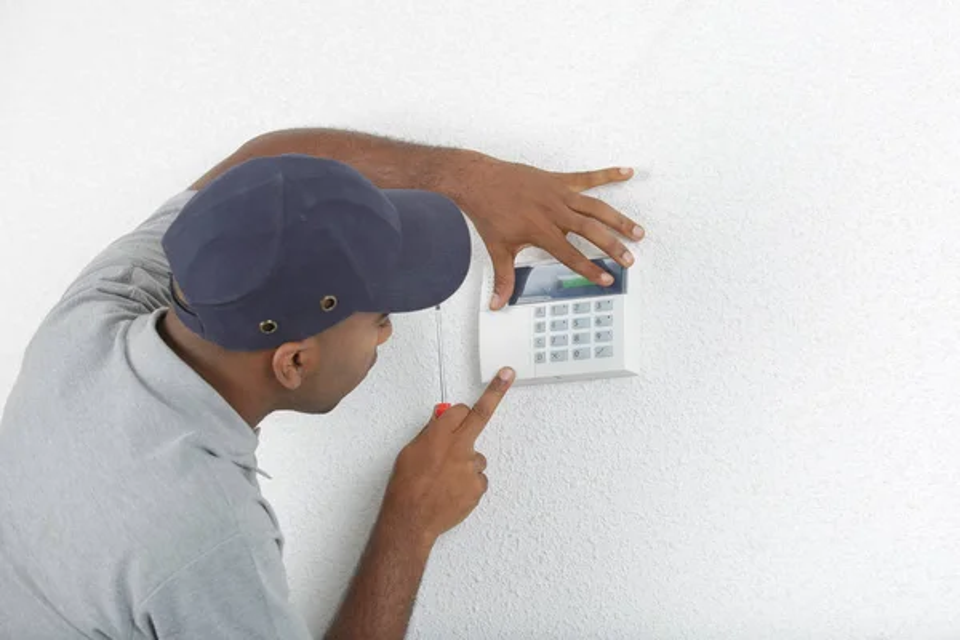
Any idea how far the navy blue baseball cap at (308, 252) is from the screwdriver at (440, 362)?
34 centimetres
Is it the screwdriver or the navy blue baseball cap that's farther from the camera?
the screwdriver
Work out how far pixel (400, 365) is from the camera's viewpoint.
186 centimetres
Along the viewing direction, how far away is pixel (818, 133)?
167 centimetres
